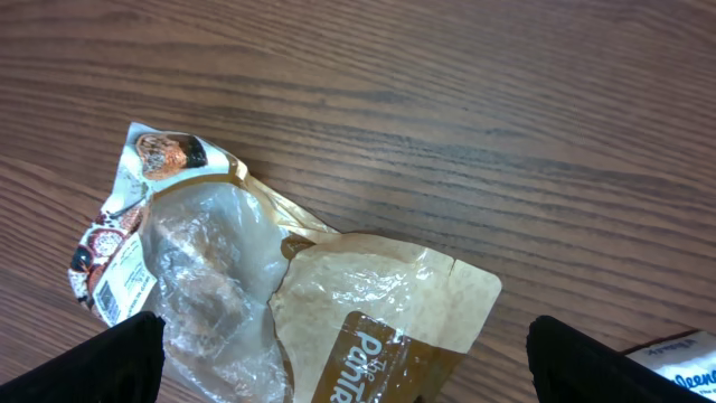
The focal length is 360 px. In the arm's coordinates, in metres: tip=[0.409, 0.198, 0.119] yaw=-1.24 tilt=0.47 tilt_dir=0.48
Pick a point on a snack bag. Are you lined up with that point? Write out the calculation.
Snack bag: pixel (317, 314)
Going straight down, the gripper lands at: (367, 275)
Error right in the image ≈ -0.026 m
Error up in the image ≈ -0.021 m
Image right, in the arm's axes = (cos(yaw), sin(yaw)) = (cos(-1.24), sin(-1.24)) = (0.325, -0.946)
Image up, in the arm's axes = (-sin(yaw), cos(yaw)) = (0.946, 0.325)
Move = error right × image right + error up × image up = -0.026 × (0.325, -0.946) + (-0.021) × (0.946, 0.325) = (-0.028, 0.018) m
New position = tip + move = (0.409, 0.198) + (-0.028, 0.018) = (0.381, 0.216) m
Length of the move = √((-0.028)² + 0.018²) = 0.033 m
Lined up (within 0.02 m)? 0.033 ≥ 0.02, so no
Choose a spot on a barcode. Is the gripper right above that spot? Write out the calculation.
Barcode: pixel (105, 302)
Going straight down, the gripper lands at: (367, 275)
Error right in the image ≈ -0.147 m
Error up in the image ≈ -0.020 m
Image right, in the arm's axes = (cos(yaw), sin(yaw)) = (cos(-1.24), sin(-1.24)) = (0.325, -0.946)
Image up, in the arm's axes = (-sin(yaw), cos(yaw)) = (0.946, 0.325)
Move = error right × image right + error up × image up = -0.147 × (0.325, -0.946) + (-0.020) × (0.946, 0.325) = (-0.067, 0.133) m
New position = tip + move = (0.409, 0.198) + (-0.067, 0.133) = (0.342, 0.331) m
Length of the move = √((-0.067)² + 0.133²) = 0.149 m
Lined up (within 0.02 m)? 0.149 ≥ 0.02, so no
